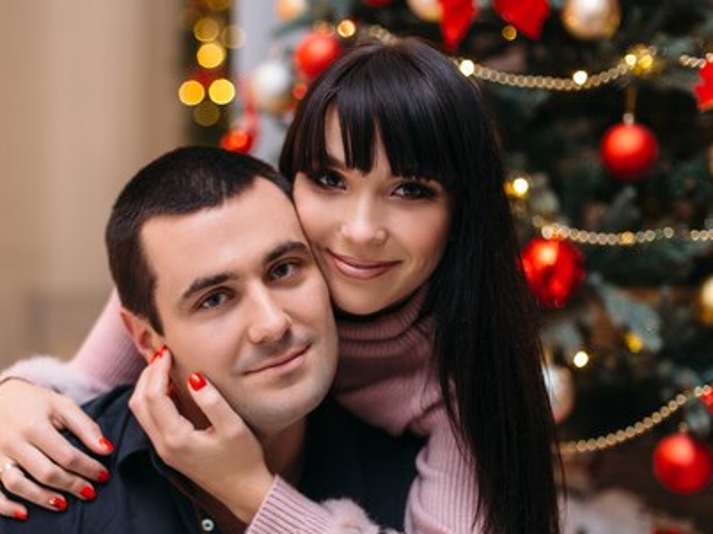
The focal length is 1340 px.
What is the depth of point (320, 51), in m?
2.701
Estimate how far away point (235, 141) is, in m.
2.977
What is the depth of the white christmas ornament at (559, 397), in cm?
247.5
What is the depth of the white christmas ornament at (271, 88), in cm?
288.7
